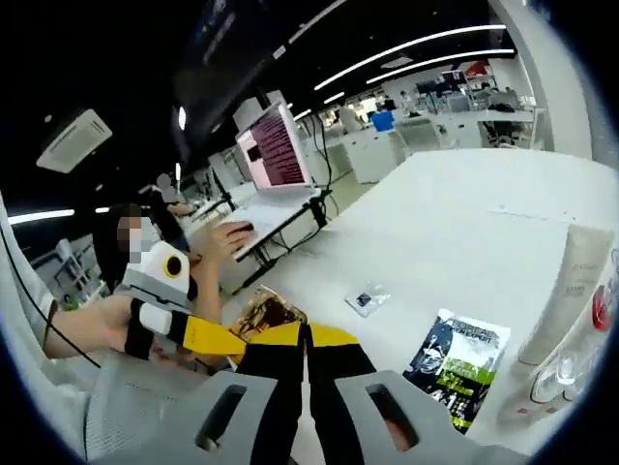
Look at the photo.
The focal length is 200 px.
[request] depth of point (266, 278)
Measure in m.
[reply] approximately 0.517 m
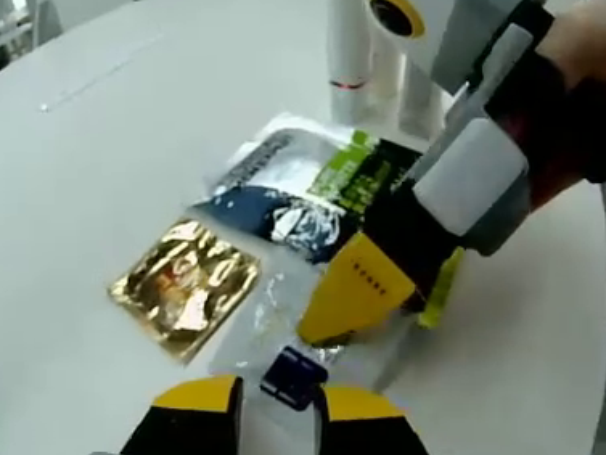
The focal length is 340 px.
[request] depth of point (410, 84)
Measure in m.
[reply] approximately 0.221 m
